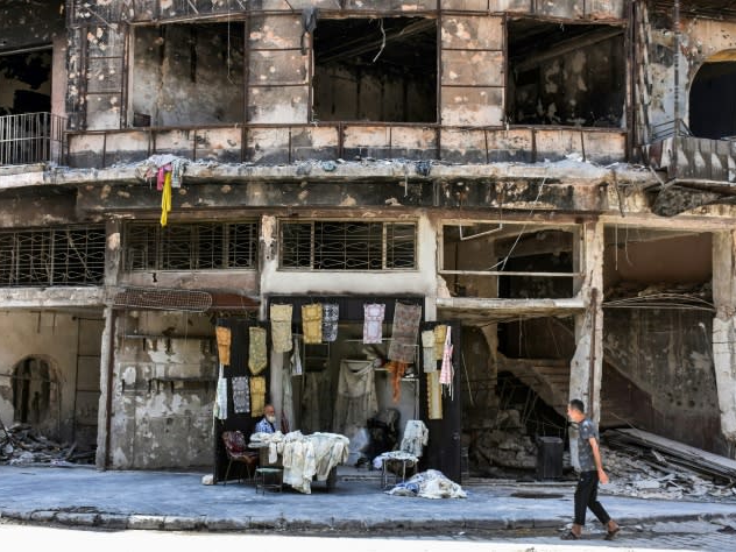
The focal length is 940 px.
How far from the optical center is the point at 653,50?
17.3 meters

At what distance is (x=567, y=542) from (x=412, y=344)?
5674 millimetres

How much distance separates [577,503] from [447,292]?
20.3 feet

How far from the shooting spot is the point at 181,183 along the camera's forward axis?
16.1 metres

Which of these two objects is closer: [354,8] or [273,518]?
[273,518]

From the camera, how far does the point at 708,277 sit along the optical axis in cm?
1951

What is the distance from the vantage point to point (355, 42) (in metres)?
19.1

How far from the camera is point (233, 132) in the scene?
54.0 feet

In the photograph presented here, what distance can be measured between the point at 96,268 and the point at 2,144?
10.8ft

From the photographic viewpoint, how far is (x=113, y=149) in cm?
1698

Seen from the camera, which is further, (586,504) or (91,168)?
(91,168)

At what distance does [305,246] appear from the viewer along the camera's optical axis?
16868mm

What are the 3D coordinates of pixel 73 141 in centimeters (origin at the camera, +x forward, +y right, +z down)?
(1729, -539, -247)

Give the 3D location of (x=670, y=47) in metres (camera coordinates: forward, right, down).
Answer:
(17.35, 5.62, -4.26)

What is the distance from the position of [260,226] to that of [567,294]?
8274 millimetres

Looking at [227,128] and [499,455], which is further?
[499,455]

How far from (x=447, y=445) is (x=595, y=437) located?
14.4 feet

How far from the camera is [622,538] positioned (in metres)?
11.1

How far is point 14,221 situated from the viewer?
18.3 metres

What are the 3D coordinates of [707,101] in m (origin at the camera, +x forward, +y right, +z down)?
(20.50, 7.47, -3.83)

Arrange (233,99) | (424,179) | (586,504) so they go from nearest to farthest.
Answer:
1. (586,504)
2. (424,179)
3. (233,99)

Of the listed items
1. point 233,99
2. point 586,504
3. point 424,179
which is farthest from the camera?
point 233,99

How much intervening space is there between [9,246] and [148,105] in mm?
4027
